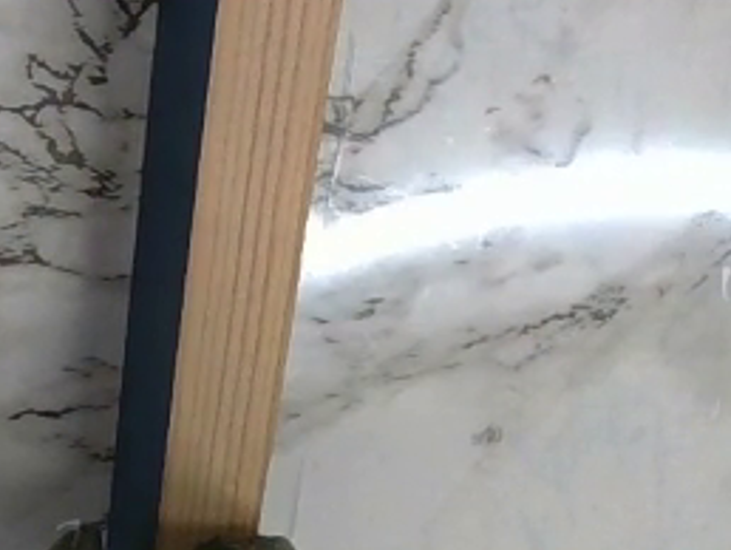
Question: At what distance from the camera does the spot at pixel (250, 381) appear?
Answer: 138 mm

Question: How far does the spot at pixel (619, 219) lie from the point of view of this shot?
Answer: 186 mm

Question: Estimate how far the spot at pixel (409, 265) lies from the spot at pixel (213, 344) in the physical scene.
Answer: 43 mm

